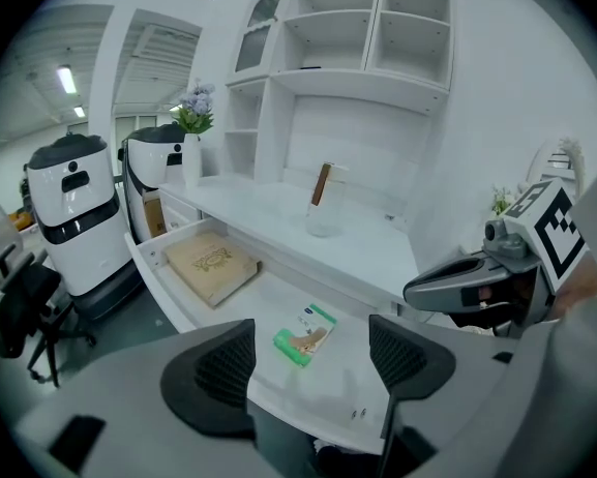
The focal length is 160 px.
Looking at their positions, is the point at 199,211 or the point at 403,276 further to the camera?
the point at 199,211

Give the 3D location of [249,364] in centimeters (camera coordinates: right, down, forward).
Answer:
(-2.9, 7.1, 7.3)

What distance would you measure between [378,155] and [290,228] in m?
0.623

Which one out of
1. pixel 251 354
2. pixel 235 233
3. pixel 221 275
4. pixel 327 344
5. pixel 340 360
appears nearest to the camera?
pixel 251 354

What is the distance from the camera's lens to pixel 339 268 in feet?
0.883

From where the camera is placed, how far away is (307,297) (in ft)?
1.176

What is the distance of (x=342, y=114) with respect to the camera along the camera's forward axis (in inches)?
25.89

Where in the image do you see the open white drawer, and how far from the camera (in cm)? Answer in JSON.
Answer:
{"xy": [172, 292], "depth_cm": 29.4}

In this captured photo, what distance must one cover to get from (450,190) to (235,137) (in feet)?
3.280

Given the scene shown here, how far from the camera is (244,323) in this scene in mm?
77

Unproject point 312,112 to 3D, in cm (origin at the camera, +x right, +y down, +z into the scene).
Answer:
(6.9, -69.0, 71.7)

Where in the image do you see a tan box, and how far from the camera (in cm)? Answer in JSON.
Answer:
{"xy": [208, 262], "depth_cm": 34.2}

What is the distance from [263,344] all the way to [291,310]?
9.3cm

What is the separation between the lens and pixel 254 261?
0.379 meters

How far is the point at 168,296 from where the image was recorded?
0.599 feet

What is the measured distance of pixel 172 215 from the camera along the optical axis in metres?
0.565

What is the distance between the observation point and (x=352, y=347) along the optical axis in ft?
0.843

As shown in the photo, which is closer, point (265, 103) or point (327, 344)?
point (327, 344)

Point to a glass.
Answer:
(322, 205)

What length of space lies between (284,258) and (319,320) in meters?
0.200
